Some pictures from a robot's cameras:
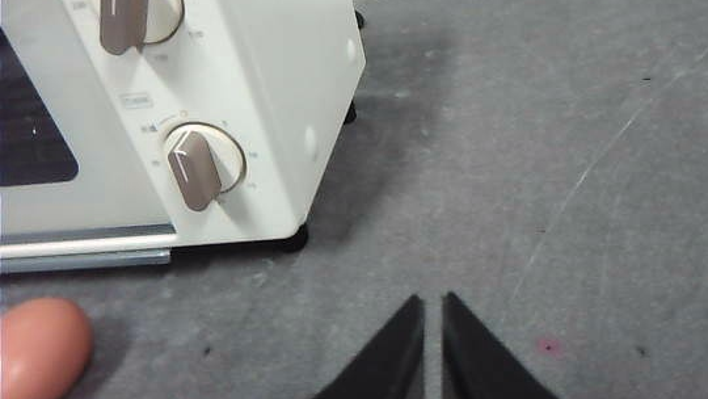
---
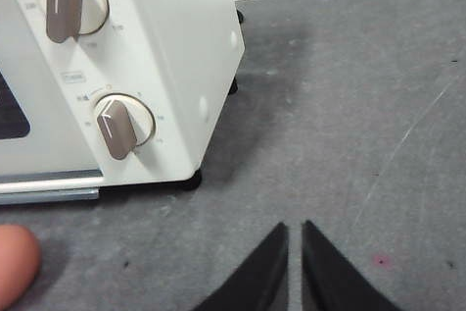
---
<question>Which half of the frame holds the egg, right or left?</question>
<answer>left</answer>
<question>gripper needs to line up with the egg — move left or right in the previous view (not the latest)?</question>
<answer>left</answer>
